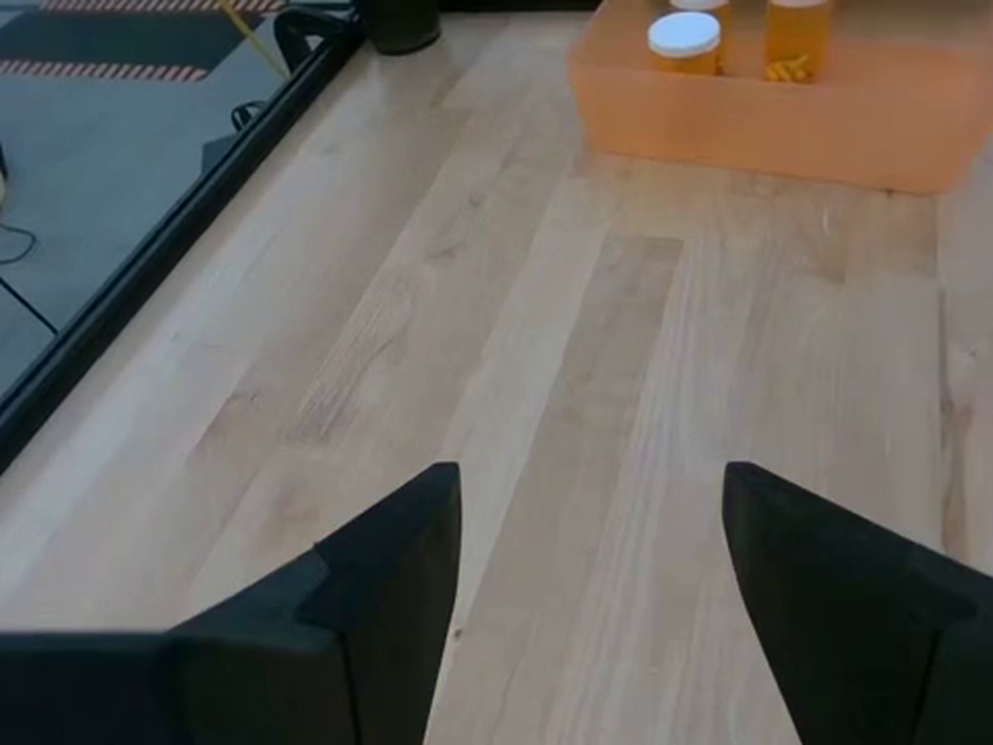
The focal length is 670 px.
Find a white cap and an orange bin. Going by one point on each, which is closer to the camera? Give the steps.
White cap: at (683, 32), depth ≈ 42.2 cm
Orange bin: at (886, 125), depth ≈ 36.9 cm
Comparison: 36.9 < 42.2
Closer: orange bin
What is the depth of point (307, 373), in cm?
39.3
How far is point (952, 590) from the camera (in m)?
0.064
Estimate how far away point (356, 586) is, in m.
0.066
